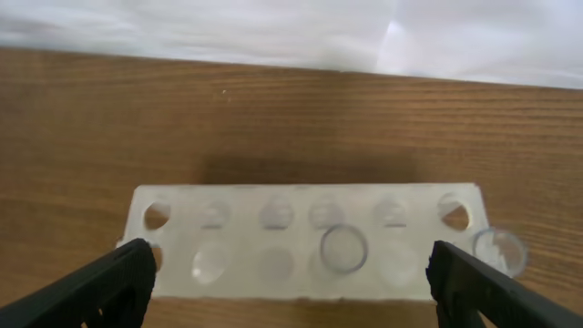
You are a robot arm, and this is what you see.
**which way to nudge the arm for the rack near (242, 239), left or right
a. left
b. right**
a. left

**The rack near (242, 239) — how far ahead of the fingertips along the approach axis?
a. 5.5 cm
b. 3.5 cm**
b. 3.5 cm

